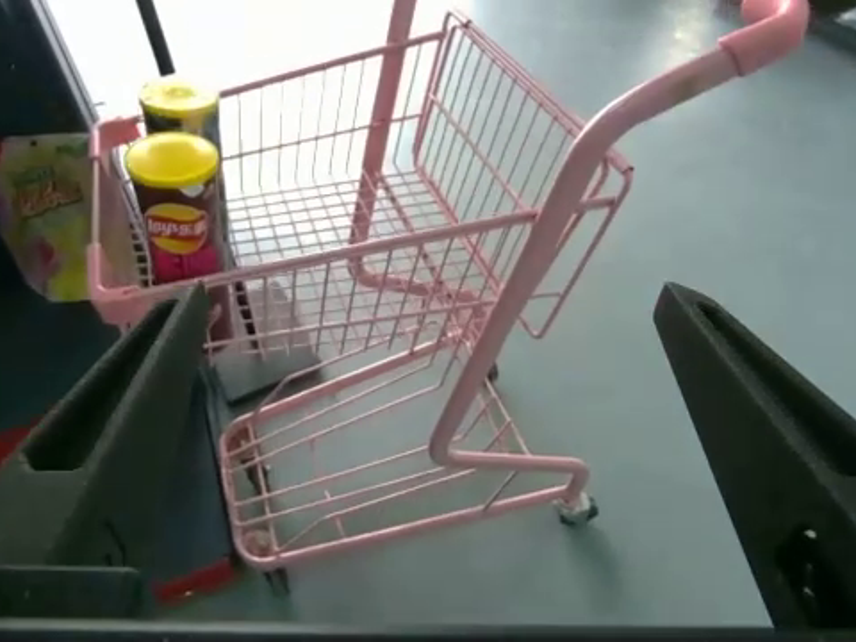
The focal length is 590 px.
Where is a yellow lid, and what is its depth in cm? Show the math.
Location: (170, 159)
Endpoints: (125, 160), (218, 160)
Size in the image = 218 - 125 = 93 px
Actual size ≈ 6.7 cm
Distance from the camera = focal length · actual size / size in the image = 590 · 6.7 / 93 = 42.5 cm
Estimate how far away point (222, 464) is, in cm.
102.6
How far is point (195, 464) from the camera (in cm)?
102.4
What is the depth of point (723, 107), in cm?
210.9
